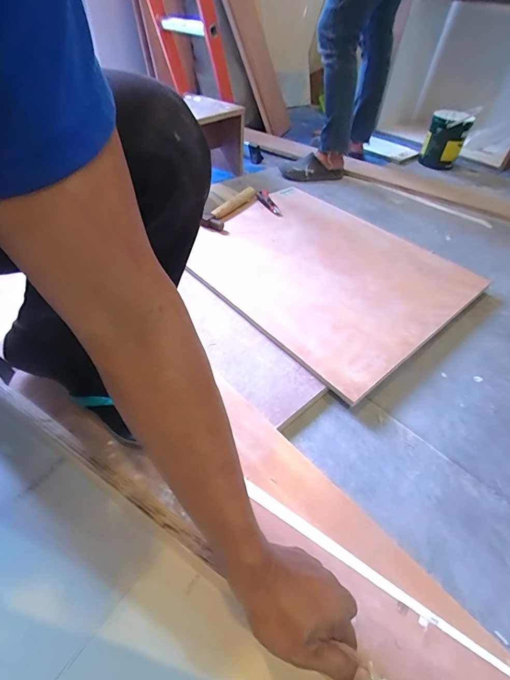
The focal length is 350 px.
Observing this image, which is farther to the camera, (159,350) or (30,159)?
(159,350)

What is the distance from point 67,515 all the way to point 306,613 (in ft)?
1.109

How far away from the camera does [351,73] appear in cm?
131.0

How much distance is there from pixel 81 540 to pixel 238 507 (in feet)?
0.931

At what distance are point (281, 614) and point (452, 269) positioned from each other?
0.928 metres

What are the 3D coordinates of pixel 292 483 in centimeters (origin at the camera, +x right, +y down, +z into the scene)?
(5.4, 21.0, 51.2)

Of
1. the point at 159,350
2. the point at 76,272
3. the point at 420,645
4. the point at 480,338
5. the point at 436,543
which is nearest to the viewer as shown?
the point at 76,272

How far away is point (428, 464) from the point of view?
0.604 meters

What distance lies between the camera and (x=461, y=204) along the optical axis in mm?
1322

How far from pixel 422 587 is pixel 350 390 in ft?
1.020

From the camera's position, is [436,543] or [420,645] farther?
[436,543]

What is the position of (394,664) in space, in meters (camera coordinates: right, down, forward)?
(0.145, 0.338, 0.365)

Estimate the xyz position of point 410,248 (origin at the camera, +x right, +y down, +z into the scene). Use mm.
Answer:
(455, -269, 1026)

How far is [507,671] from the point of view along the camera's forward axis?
36.9 centimetres

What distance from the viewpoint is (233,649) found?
1.254 feet

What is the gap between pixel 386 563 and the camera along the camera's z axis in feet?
1.465

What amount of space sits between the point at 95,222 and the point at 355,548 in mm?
481

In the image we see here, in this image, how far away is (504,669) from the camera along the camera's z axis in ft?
1.218

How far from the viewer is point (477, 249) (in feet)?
3.593

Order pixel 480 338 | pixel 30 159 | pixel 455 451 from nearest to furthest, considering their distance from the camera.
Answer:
pixel 30 159
pixel 455 451
pixel 480 338

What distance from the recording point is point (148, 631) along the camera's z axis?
1.273ft

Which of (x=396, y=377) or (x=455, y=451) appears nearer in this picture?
(x=455, y=451)

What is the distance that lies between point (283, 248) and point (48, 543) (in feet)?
2.812
